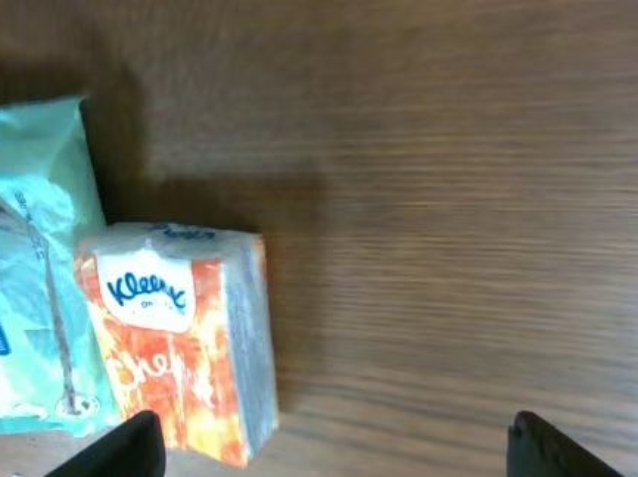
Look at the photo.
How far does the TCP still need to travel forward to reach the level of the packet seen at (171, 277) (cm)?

4.6

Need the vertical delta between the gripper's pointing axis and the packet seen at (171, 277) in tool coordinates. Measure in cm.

1.3 up

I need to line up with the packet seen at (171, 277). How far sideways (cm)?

4.4 left

